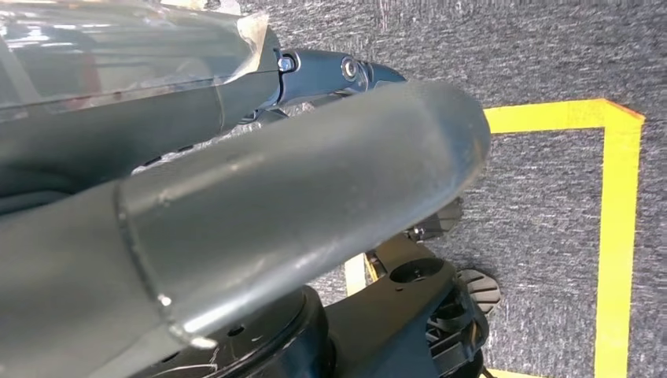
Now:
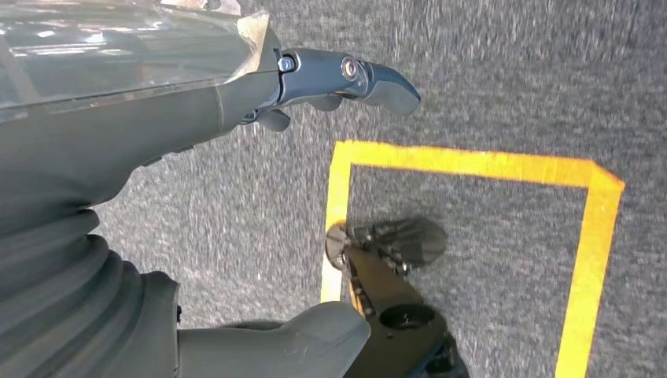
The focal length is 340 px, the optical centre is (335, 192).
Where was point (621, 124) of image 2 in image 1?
[632, 54]
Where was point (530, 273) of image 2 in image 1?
[554, 227]
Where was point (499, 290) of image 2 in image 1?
[524, 249]
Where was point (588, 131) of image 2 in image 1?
[596, 68]
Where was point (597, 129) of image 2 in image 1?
[605, 64]
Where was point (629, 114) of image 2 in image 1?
[639, 42]
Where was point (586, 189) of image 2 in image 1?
[602, 129]
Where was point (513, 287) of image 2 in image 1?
[538, 243]
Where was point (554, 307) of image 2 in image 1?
[585, 258]
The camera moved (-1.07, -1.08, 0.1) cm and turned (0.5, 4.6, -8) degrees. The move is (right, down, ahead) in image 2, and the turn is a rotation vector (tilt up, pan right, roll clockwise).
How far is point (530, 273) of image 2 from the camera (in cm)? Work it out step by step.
Same point in image 1: (554, 227)
Lens distortion: small
Corrected for the turn = (554, 227) rotated by (-0.5, -4.6, 8) degrees = (511, 255)
Parallax in x = 511 − 530 = -19 px
Pixels from centre = 511 − 335 = 176 px
Depth = (focal length × move right − pixels from centre × move ahead) / parallax = (340 × (-1.07) − 176 × 0.1) / (-19) = (-363.8 − 17.6) / (-19) = -381.4 / (-19) = 20.1 cm
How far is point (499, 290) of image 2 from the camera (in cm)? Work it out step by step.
Same point in image 1: (524, 249)
Lens distortion: small
Corrected for the turn = (524, 249) rotated by (-0.5, -4.6, 8) degrees = (481, 273)
Parallax in x = 481 − 499 = -18 px
Pixels from centre = 481 − 335 = 146 px
Depth = (focal length × move right − pixels from centre × move ahead) / parallax = (340 × (-1.07) − 146 × 0.1) / (-18) = (-363.8 − 14.6) / (-18) = -378.4 / (-18) = 21.0 cm
